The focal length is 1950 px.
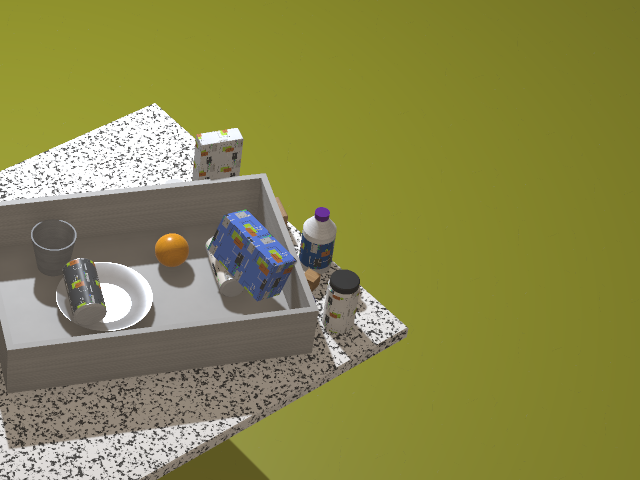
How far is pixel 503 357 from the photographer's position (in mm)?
4972

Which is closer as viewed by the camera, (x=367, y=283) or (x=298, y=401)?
(x=298, y=401)

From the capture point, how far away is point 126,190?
394.6cm

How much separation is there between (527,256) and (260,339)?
64.32 inches

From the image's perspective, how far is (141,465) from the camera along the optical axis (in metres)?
3.591

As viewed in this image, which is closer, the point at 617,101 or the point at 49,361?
the point at 49,361

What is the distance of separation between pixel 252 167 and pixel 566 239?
883 mm

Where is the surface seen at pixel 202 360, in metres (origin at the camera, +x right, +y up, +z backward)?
(-0.227, -0.232, -3.769)

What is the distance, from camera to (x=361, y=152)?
5487mm

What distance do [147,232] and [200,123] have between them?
1498 mm

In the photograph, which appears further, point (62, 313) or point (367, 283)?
point (367, 283)

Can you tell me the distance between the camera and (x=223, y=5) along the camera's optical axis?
5907 millimetres

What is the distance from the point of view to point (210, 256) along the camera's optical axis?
3955 millimetres

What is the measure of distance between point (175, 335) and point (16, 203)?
0.455 meters

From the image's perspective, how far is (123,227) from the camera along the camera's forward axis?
4.008 m

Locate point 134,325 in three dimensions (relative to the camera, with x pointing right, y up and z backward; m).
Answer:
(-0.365, -0.168, -3.840)

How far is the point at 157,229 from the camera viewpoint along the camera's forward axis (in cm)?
404.0

